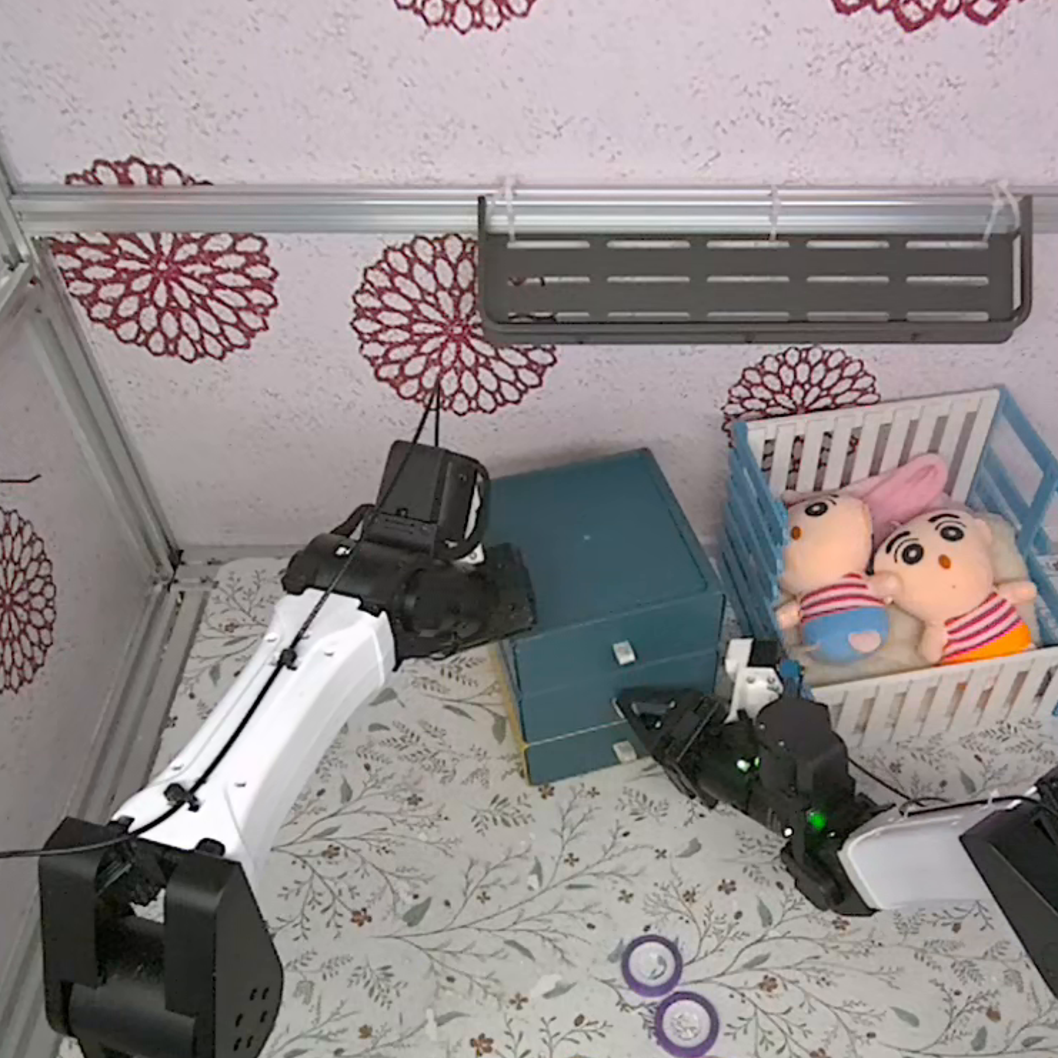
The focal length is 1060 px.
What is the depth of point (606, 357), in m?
1.103
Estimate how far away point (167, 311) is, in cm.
104.7
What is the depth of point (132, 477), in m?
1.171
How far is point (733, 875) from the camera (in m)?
0.975
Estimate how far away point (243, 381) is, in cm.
110.4
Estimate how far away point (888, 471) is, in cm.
113.6
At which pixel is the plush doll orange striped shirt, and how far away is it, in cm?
(940, 567), 102.2 cm
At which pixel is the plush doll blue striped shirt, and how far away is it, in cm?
(847, 623), 103.1 cm
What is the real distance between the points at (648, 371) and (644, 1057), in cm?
67.2
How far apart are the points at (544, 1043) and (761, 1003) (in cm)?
18.6
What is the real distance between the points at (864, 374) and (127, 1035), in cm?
92.4
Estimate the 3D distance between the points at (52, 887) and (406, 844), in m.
0.531
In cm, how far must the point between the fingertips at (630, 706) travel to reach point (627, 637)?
7.2
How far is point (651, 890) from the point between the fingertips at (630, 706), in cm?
17.0
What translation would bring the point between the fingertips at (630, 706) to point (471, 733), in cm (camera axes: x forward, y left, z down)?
13.1, 16.1, 3.4
